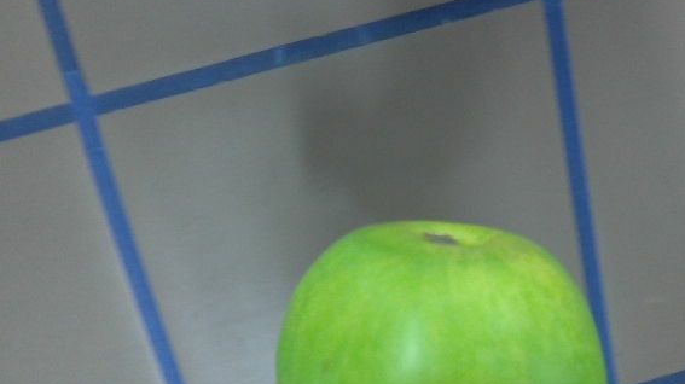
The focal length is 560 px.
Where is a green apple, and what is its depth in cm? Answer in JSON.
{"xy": [441, 360], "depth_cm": 12.4}
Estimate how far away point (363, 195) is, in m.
0.299
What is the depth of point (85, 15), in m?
0.266
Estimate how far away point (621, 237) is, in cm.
32.1
